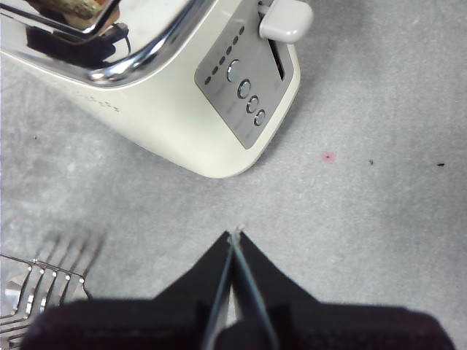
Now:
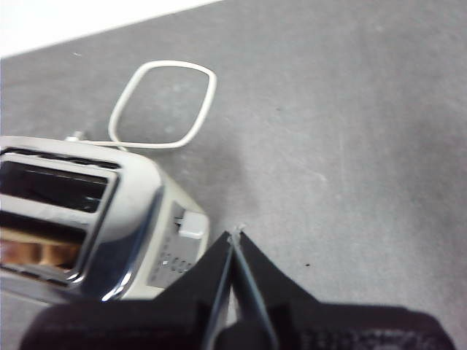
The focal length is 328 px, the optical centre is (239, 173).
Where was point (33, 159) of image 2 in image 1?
out of view
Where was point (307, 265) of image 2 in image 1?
[441, 164]
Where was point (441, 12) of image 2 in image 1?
out of view
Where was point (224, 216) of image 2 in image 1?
[323, 79]
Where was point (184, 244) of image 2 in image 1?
[263, 69]
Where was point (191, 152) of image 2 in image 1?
out of view
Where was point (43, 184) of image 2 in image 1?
out of view
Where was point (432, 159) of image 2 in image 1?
out of view
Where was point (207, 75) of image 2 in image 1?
out of view
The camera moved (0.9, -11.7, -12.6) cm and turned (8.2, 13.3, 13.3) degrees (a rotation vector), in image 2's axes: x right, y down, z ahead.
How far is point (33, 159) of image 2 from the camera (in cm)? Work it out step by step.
In image 1: out of view, so can't triangulate
Depth by eye ≈ 35.0 cm
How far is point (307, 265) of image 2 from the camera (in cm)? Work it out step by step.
In image 1: (441, 164)
Lens distortion: small
Without the rotation = (441, 164) rotated by (-8.2, -13.3, -13.3) degrees = (346, 176)
Disparity in y = 176 - 265 = -89 px
Pixels from centre = 176 - 173 = 3 px
Depth = (focal length × move down - pixels from centre × move ahead) / disparity = (328 × (-11.7) - 3 × (-12.6)) / (-89) = (-3837.6 - (-37.8)) / (-89) = -3799.8 / (-89) = 42.7 cm
